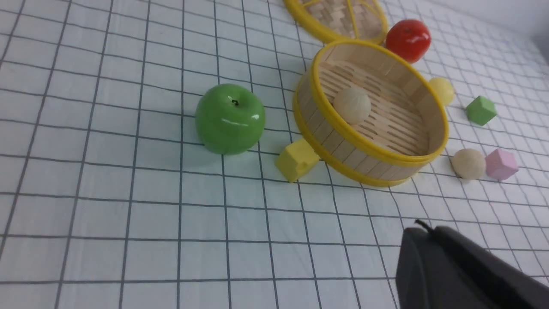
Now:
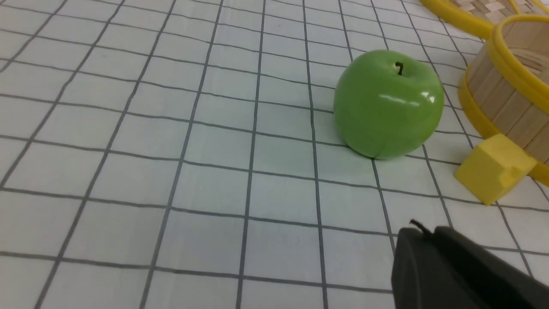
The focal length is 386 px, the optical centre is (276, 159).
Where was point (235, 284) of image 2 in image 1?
[122, 244]
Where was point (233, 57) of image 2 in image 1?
[121, 68]
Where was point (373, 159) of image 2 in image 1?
[222, 155]
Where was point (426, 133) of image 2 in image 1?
[252, 141]
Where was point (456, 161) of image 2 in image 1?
[278, 152]
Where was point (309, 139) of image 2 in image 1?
[178, 140]
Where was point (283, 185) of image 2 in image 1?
[157, 176]
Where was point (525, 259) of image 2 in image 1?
[305, 216]
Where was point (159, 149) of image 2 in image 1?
[66, 154]
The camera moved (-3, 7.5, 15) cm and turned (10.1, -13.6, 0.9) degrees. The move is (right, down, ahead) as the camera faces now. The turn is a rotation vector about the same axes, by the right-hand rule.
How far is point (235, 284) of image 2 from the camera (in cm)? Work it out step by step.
Match in image 1: (122, 244)
Lens distortion: small
Without the rotation = (122, 244) rotated by (-10.1, 13.6, -0.9) degrees = (217, 313)
Parallax in y = 313 - 284 = 29 px
Pixels from centre = 313 - 159 = 154 px
Depth = (focal length * move down - pixels from centre * move ahead) / parallax = (386 * 7.5 - 154 * 15) / 29 = (2895 - 2310) / 29 = 585 / 29 = 20.2 cm
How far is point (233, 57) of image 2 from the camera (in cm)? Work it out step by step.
Match in image 1: (121, 68)
Lens distortion: small
Without the rotation = (121, 68) rotated by (-10.1, 13.6, -0.9) degrees = (222, 143)
Parallax in y = 143 - 57 = 86 px
Pixels from centre = 143 - 159 = -16 px
Depth = (focal length * move down - pixels from centre * move ahead) / parallax = (386 * 7.5 - (-16) * 15) / 86 = (2895 - (-240)) / 86 = 3135 / 86 = 36.5 cm
